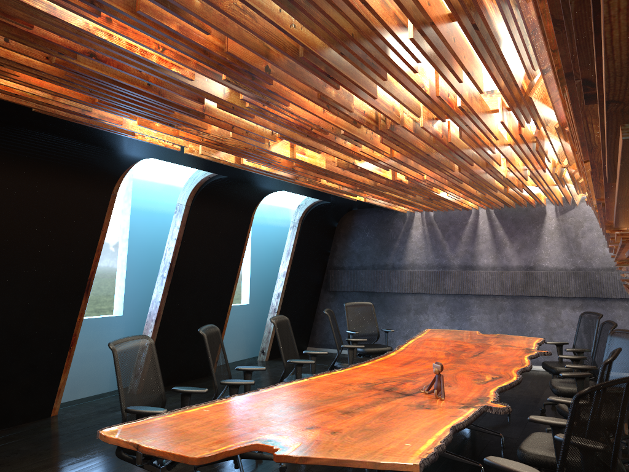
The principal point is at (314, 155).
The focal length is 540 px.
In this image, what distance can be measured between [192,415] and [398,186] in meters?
4.89

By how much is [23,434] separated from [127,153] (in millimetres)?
3176

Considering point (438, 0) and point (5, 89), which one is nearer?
point (438, 0)

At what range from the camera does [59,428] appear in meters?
5.98

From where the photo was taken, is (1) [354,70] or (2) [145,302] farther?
(2) [145,302]

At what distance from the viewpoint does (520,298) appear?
1004cm

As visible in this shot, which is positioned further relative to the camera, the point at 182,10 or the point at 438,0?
the point at 438,0

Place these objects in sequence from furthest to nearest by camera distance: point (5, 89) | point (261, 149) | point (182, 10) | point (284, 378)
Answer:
point (284, 378) → point (261, 149) → point (5, 89) → point (182, 10)

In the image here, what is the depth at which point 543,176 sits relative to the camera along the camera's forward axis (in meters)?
7.02

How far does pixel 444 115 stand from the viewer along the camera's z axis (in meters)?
4.31

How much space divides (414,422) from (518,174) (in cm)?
438

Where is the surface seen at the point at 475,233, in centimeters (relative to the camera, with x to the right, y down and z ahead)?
(317, 155, 1065)

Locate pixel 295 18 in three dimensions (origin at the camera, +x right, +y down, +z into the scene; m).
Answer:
(-0.09, -0.65, 2.57)

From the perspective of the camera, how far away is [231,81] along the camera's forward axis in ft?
11.3

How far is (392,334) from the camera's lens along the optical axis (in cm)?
1104

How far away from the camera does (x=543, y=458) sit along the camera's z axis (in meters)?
3.47

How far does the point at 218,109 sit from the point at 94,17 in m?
1.76

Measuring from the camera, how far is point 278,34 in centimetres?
294

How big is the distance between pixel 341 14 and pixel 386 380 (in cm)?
334

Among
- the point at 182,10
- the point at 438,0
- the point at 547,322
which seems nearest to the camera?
the point at 182,10

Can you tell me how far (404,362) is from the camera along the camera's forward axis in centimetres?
553

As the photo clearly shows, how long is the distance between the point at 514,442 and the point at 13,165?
589cm

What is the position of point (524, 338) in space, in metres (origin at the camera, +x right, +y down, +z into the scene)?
(2.93, 2.56, 7.50)
